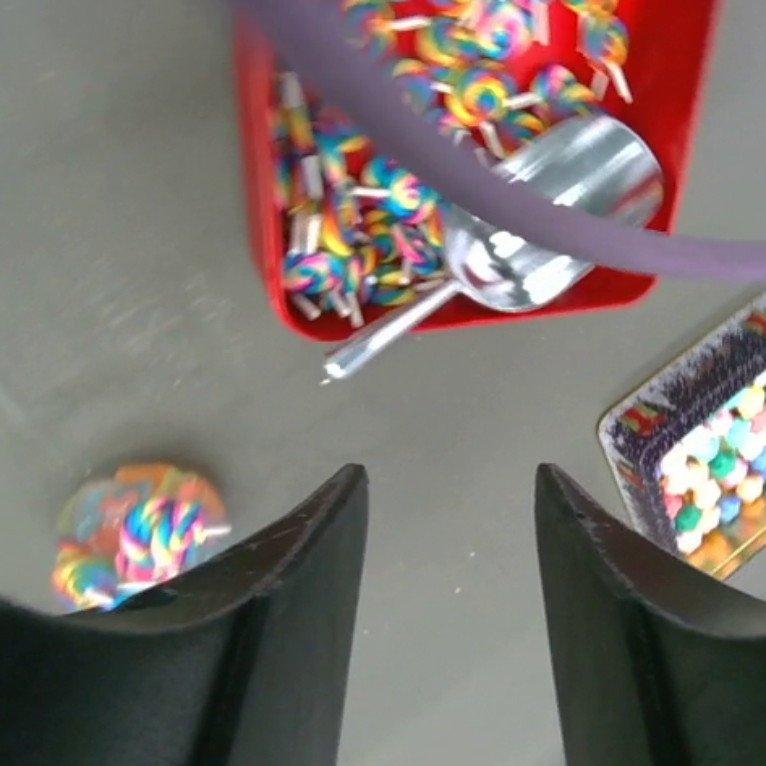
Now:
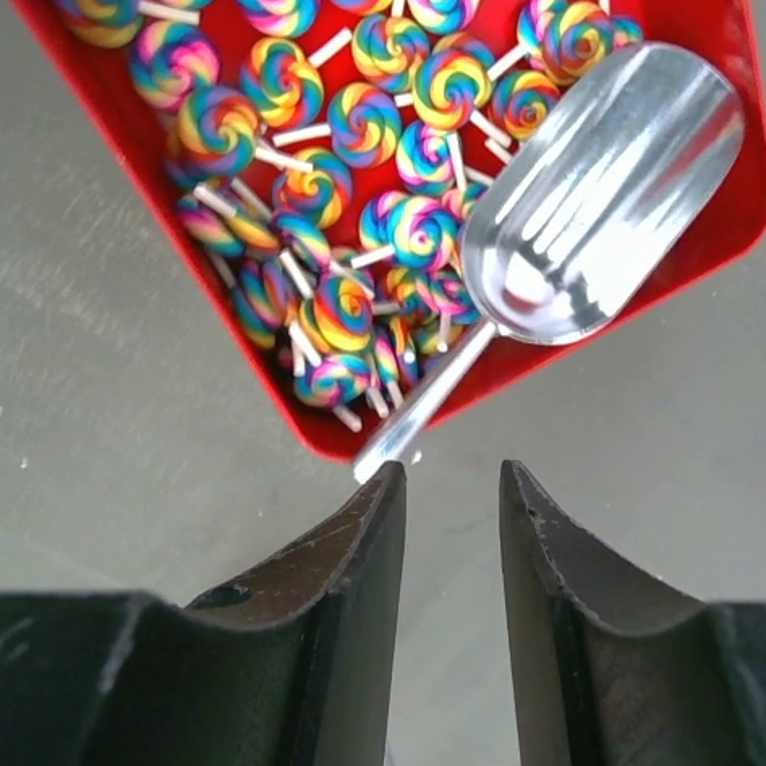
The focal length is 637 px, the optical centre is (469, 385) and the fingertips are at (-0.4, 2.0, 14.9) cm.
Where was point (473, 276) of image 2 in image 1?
[447, 246]
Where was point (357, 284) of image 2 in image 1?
[352, 207]
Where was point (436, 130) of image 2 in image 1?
[454, 121]
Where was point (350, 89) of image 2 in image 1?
[407, 60]
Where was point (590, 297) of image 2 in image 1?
[524, 287]
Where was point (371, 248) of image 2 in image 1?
[371, 185]
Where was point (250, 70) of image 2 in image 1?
[339, 6]
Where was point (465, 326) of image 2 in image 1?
[419, 275]
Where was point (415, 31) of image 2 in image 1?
[471, 45]
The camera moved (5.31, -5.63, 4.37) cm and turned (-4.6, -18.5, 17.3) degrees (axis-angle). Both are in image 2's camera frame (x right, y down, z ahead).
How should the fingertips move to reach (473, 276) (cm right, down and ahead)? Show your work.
In image 1: (447, 246)
Lens distortion: small
Corrected for the turn = (447, 246) rotated by (4.6, 18.5, -17.3) degrees = (605, 168)
Parallax in x = 605 - 473 = 132 px
Pixels from centre = 605 - 469 = 136 px
Depth = (focal length * move right - pixels from centre * move ahead) / parallax = (637 * 5.31 - 136 * 4.37) / 132 = (3382.47 - 594.32) / 132 = 2788.15 / 132 = 21.1 cm
Right of the camera = (x - centre x) * depth / focal length = (473 - 469) * 21.1 / 637 = 0.1 cm
Down from the camera = (y - centre y) * depth / focal length = (276 - 385) * 21.1 / 637 = -3.6 cm
From the fingertips = (right, down, depth) - fingertips = (0.1, -3.6, 21.1) - (-0.4, 2.0, 14.9) = (0.5, -5.6, 6.2) cm
Between the fingers? no
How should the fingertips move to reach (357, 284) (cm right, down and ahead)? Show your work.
In image 1: (352, 207)
Lens distortion: small
Corrected for the turn = (352, 207) rotated by (4.6, 18.5, -17.3) degrees = (500, 168)
Parallax in x = 500 - 357 = 143 px
Pixels from centre = 500 - 469 = 31 px
Depth = (focal length * move right - pixels from centre * move ahead) / parallax = (637 * 5.31 - 31 * 4.37) / 143 = (3382.47 - 135.47) / 143 = 3247 / 143 = 22.7 cm
Right of the camera = (x - centre x) * depth / focal length = (357 - 469) * 22.7 / 637 = -4.0 cm
Down from the camera = (y - centre y) * depth / focal length = (284 - 385) * 22.7 / 637 = -3.6 cm
From the fingertips = (right, down, depth) - fingertips = (-4.0, -3.6, 22.7) - (-0.4, 2.0, 14.9) = (-3.6, -5.6, 7.8) cm
Between the fingers? no
